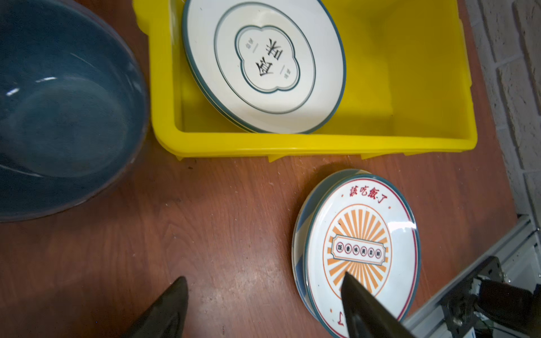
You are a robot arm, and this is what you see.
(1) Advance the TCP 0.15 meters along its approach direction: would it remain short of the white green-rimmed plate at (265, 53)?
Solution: yes
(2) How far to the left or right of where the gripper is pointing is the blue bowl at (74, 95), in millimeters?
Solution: 169 millimeters to the left
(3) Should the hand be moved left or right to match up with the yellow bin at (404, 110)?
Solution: right
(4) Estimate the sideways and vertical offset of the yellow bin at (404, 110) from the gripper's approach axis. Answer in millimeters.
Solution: 234 millimeters to the right and 37 millimeters up
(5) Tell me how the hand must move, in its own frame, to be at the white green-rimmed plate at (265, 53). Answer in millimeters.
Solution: 3 millimeters to the right, 109 millimeters up and 209 millimeters forward
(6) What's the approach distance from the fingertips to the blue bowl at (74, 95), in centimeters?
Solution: 12.3 centimeters
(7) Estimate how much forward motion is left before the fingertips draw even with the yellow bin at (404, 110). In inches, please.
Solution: 10.3 inches
